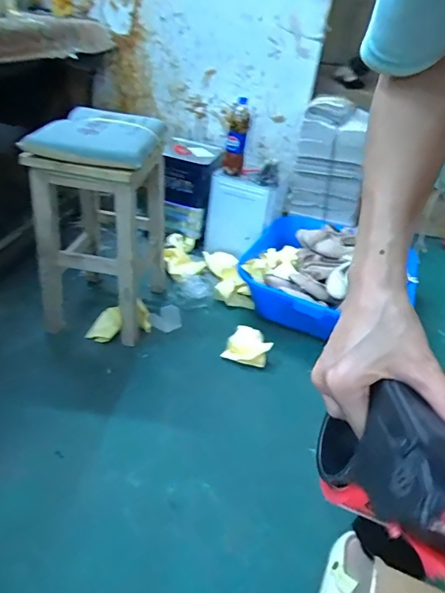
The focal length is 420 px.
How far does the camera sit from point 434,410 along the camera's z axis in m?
0.26

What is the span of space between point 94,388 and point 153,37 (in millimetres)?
1207

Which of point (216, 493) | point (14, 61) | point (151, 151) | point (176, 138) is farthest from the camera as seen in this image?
point (176, 138)

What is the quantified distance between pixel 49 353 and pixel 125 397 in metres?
0.27

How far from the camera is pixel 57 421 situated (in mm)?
975

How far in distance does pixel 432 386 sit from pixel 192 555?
661mm

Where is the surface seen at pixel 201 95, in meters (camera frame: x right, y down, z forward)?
(-0.081, -0.771, 1.626)

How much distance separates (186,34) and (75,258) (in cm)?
93.4

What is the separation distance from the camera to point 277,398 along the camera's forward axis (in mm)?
1060

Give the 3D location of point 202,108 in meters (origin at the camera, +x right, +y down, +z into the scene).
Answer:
(-0.078, -0.735, 1.657)

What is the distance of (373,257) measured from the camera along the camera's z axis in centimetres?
30.6

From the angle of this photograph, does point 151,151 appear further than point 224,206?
No

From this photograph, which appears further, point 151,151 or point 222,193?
point 222,193

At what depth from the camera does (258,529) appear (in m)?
0.79

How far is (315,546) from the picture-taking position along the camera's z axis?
763 millimetres

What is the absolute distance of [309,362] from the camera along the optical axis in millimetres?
1155

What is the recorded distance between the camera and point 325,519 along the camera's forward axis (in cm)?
79.4

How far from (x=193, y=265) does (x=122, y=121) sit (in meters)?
0.64

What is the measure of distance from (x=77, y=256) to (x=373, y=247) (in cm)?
93.3

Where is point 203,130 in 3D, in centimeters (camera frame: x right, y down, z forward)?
(-7.7, -66.5, 169.2)

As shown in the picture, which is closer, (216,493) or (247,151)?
(216,493)

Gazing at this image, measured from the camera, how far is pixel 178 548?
0.76 m

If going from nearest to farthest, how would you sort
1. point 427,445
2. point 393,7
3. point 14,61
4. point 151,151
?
point 427,445
point 393,7
point 151,151
point 14,61
